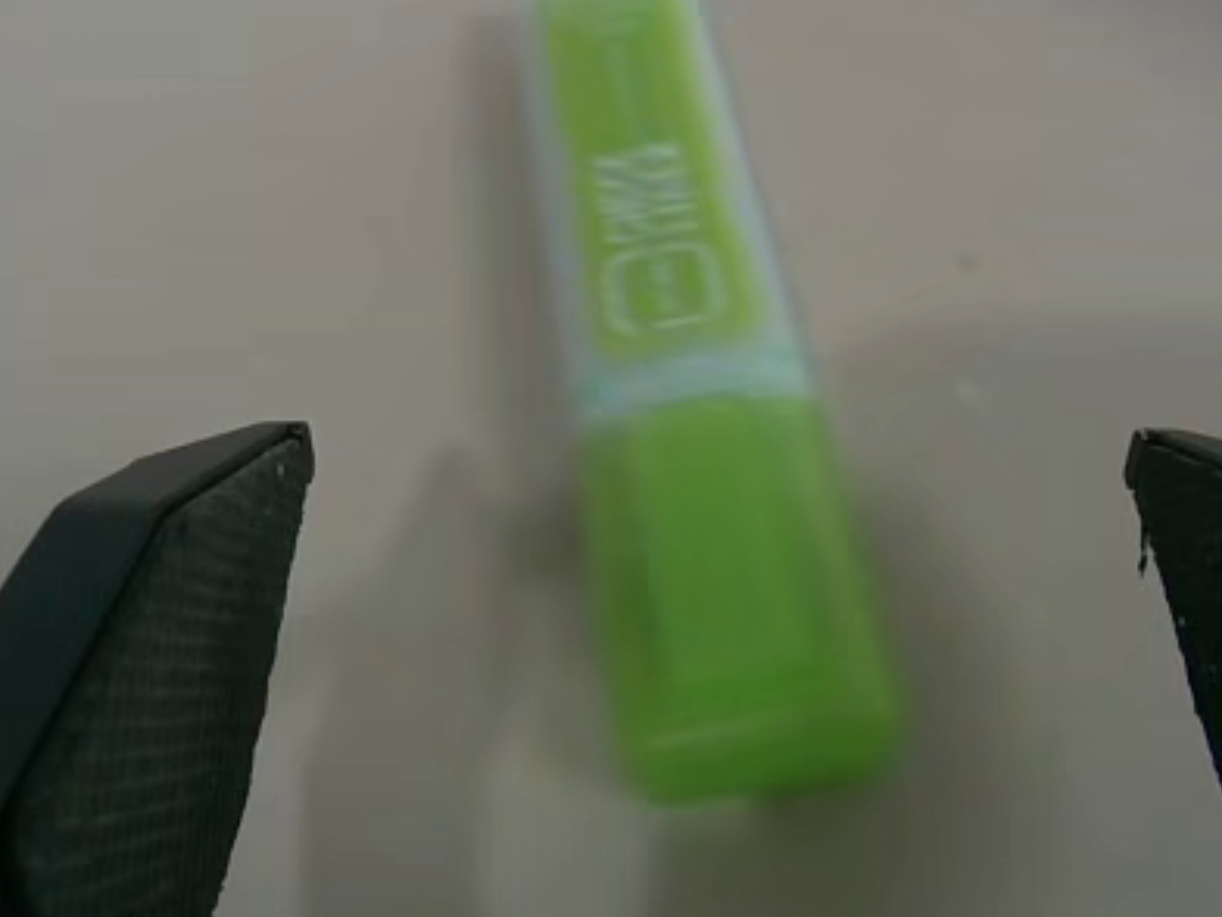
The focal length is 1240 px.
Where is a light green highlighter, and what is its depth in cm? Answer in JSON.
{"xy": [749, 669], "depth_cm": 10.5}
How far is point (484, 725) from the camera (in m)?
0.118
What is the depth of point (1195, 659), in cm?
9.4
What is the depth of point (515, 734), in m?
0.117
